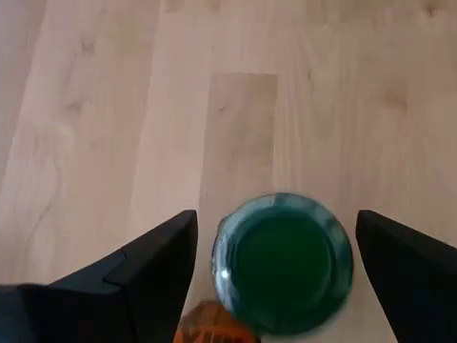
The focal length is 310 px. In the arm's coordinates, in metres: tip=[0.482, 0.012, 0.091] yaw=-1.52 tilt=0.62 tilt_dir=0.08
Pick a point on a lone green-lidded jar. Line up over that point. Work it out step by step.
Lone green-lidded jar: at (281, 261)
Where the gripper would land: (276, 228)
Offset right in the image ≈ 0.000 m
Offset up in the image ≈ -0.011 m
Image right, in the arm's axes = (cos(yaw), sin(yaw)) = (cos(-1.52), sin(-1.52)) = (0.051, -0.999)
Image up, in the arm's axes = (-sin(yaw), cos(yaw)) = (0.999, 0.051)
Move = offset right * image right + offset up * image up = 0.000 * (0.051, -0.999) + (-0.011) * (0.999, 0.051) = (-0.011, -0.001) m
New position = tip + move = (0.482, 0.012) + (-0.011, -0.001) = (0.471, 0.011) m
Distance to move = sqrt((-0.011)^2 + (-0.001)^2) = 0.011 m
Lined up before the move (within 0.02 m)? 0.011 < 0.02, so yes
